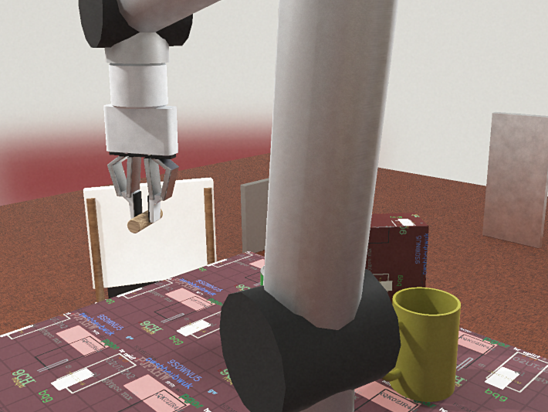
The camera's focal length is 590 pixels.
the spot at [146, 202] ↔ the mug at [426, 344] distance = 141.6 centimetres.
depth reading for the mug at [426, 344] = 65.2 centimetres.
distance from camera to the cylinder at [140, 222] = 77.5 centimetres.
